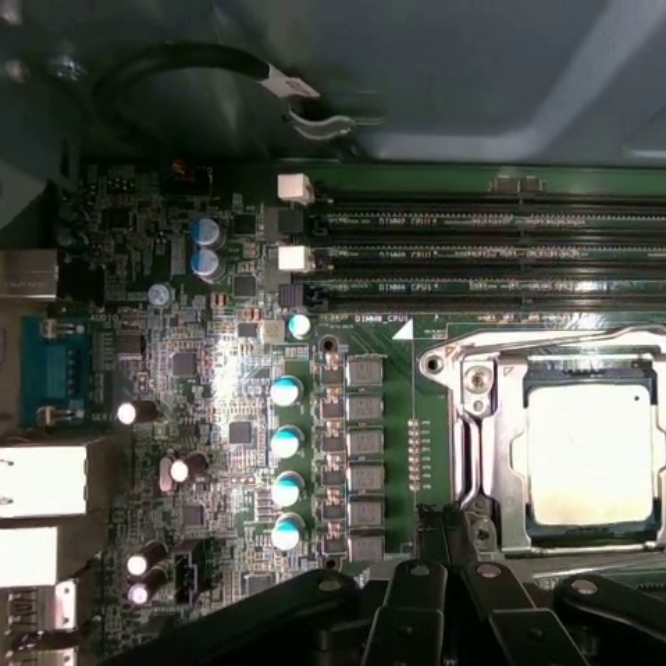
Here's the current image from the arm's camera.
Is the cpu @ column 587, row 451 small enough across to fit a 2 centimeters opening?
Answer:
Nope
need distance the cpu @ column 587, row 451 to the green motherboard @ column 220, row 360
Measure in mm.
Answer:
115 millimeters
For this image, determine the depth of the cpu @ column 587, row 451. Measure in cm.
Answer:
16.8 centimeters
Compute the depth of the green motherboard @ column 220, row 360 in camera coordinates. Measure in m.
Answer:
0.168 meters
